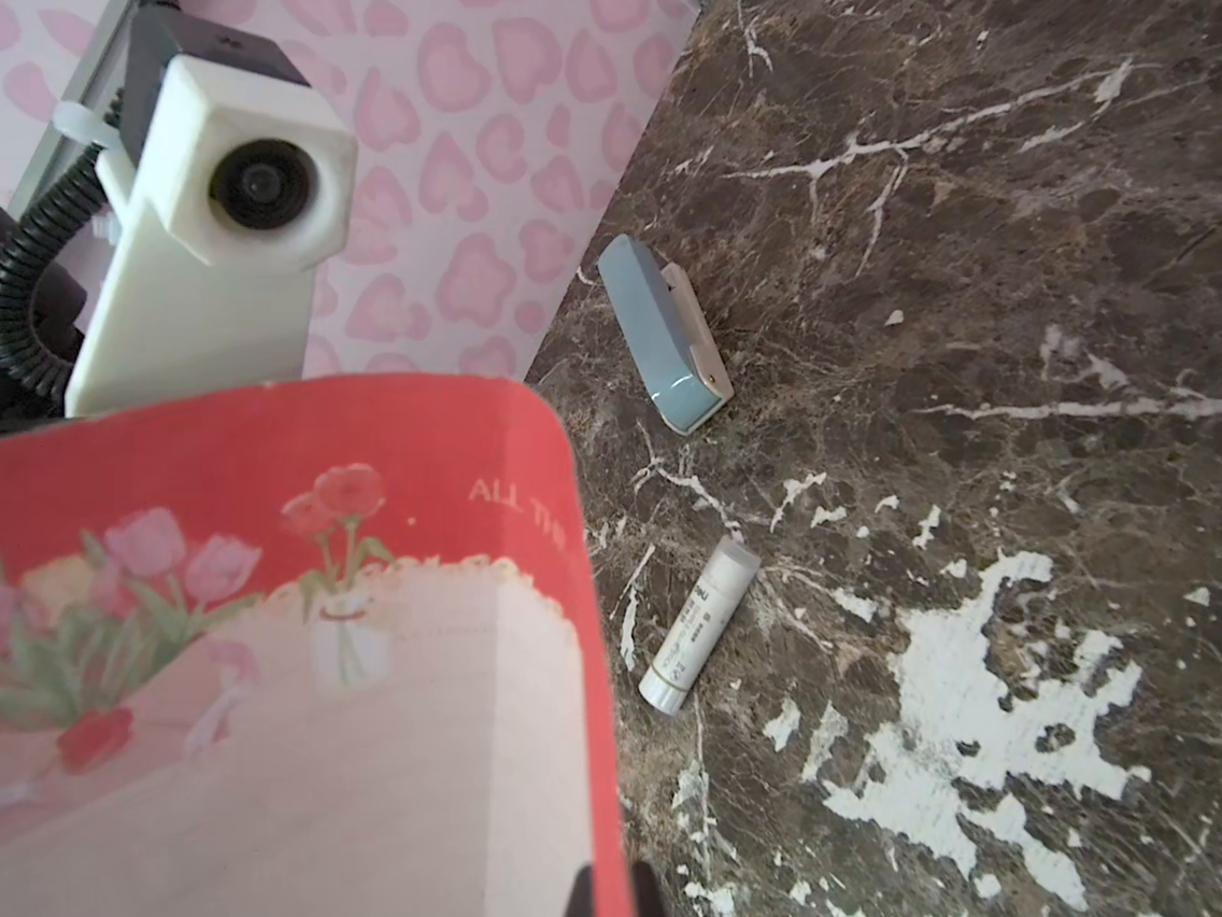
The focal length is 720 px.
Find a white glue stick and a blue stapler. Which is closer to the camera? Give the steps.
White glue stick: at (734, 567), depth ~ 39.8 cm
Blue stapler: at (662, 321), depth ~ 47.4 cm
Compare the depths: 39.8 < 47.4
Answer: white glue stick
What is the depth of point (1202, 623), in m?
0.256
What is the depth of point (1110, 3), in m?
0.374
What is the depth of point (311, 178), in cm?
15.2
